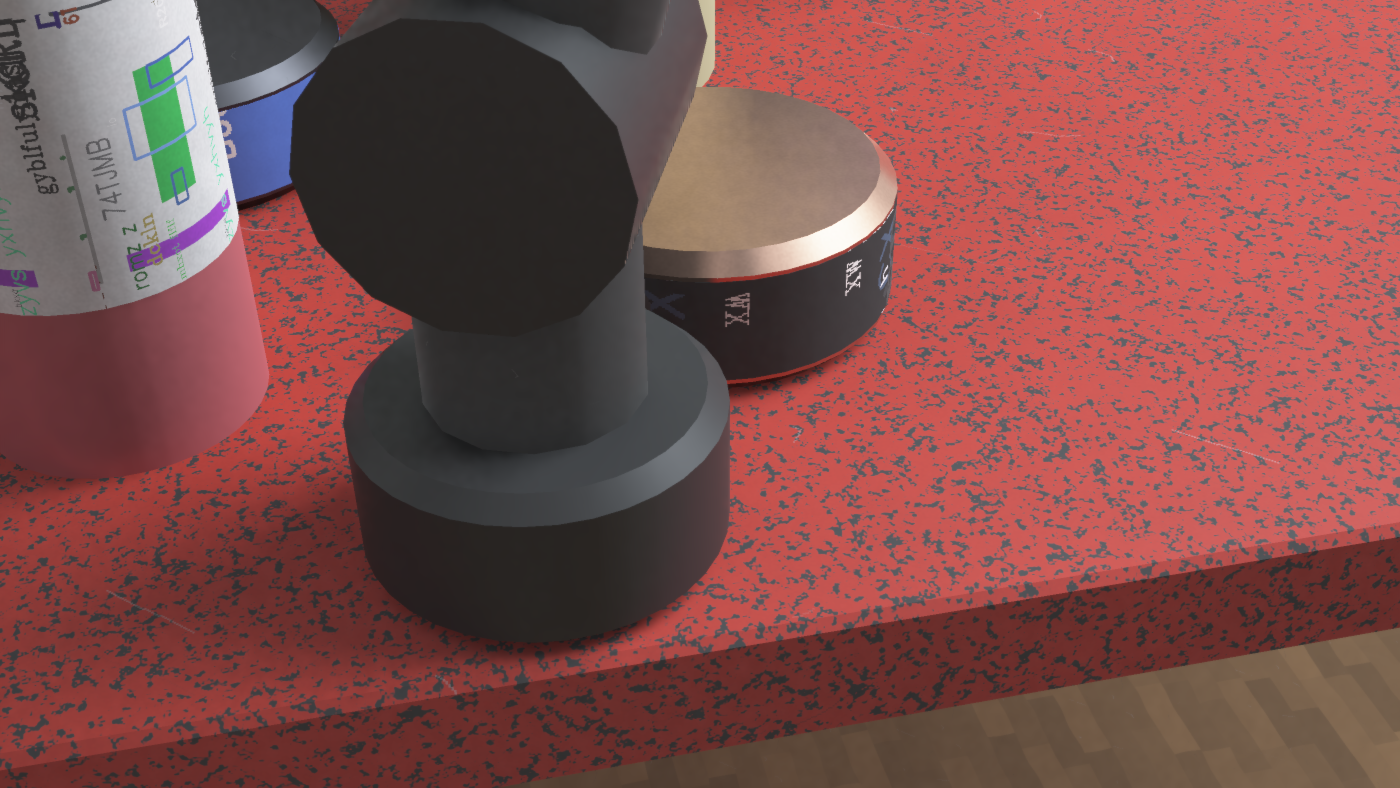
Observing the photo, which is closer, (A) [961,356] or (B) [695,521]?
(B) [695,521]

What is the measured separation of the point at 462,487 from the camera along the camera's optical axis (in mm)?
284

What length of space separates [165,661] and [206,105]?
0.350 feet

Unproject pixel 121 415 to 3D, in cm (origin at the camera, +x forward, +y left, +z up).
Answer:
(33.5, 11.6, -0.4)

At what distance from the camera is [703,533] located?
306 millimetres

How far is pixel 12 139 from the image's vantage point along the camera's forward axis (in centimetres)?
29.7

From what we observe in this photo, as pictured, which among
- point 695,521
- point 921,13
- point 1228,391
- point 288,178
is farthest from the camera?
point 921,13

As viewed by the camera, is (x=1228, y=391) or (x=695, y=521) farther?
(x=1228, y=391)

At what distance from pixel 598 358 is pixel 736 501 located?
2.43 inches

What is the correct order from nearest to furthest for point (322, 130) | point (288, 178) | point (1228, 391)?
1. point (322, 130)
2. point (1228, 391)
3. point (288, 178)

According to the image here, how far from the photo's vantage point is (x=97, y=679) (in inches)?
11.69

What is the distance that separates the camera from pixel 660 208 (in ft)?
1.181

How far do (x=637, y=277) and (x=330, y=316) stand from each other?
0.419 feet

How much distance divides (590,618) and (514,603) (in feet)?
0.046

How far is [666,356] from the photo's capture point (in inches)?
12.40

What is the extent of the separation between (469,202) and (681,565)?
3.32 inches

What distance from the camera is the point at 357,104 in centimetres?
24.6

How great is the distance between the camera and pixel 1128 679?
151.2cm

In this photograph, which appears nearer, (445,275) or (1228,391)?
(445,275)

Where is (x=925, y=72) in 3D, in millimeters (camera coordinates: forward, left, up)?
(493, -66, 95)

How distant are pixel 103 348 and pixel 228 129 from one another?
0.343 ft

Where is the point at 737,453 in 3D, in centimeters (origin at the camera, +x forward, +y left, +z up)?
(34.8, -0.8, -1.2)

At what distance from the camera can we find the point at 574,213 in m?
0.250
